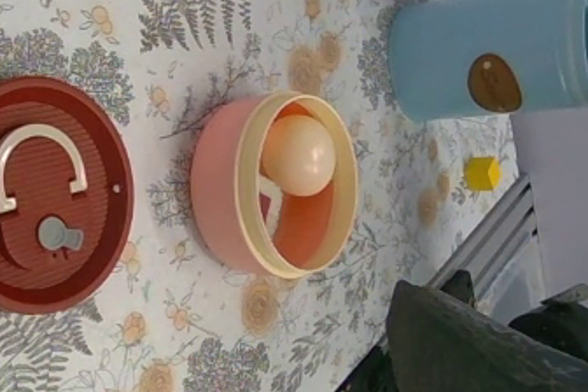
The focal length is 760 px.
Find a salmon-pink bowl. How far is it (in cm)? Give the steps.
Pixel: (237, 226)
Opposite edges: (274, 93), (274, 275)
Apparent size = 275 - 93 = 182 px
True size ~ 10.8 cm
Depth = focal length * true size / apparent size = 760 * 10.8 / 182 = 45.1 cm
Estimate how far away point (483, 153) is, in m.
0.795
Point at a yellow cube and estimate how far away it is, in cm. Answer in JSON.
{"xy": [480, 172], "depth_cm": 75.9}
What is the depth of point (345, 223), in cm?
50.2
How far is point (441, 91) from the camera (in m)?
0.628
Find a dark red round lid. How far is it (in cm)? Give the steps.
Pixel: (27, 133)
Opposite edges: (16, 79), (64, 307)
Apparent size = sqrt((64 - 16)**2 + (307 - 79)**2) = 233 px
True size ~ 11.3 cm
Depth = focal length * true size / apparent size = 760 * 11.3 / 233 = 36.9 cm
